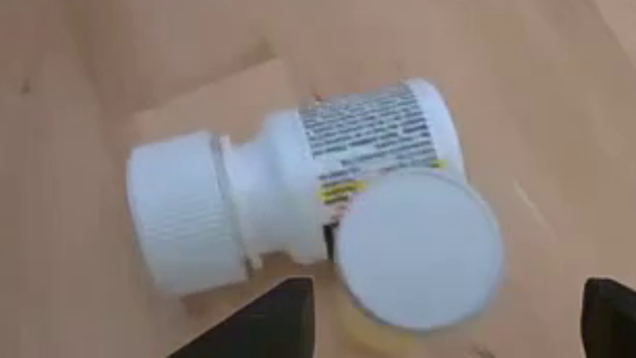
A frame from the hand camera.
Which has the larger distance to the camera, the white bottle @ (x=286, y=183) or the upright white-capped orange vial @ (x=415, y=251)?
The white bottle
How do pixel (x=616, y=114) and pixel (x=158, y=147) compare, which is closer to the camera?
Pixel (x=158, y=147)
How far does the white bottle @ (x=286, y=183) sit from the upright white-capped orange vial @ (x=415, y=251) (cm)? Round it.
Roughly 5 cm
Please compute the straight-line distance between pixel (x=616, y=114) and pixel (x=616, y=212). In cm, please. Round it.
Roughly 3 cm
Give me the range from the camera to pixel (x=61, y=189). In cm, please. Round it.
Roughly 17 cm
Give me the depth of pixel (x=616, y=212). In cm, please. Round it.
Roughly 17 cm
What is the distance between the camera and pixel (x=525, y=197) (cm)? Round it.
Roughly 17 cm
